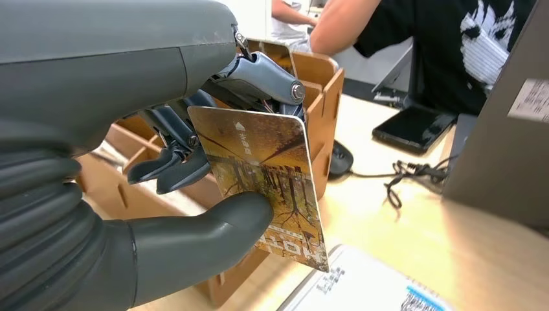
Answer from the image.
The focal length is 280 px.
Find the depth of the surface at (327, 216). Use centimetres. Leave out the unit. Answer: 28
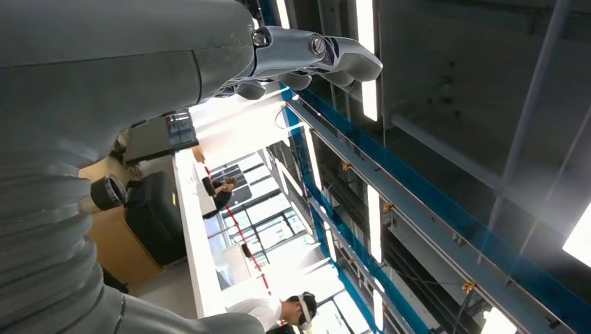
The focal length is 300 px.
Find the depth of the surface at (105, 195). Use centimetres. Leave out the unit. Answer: 74
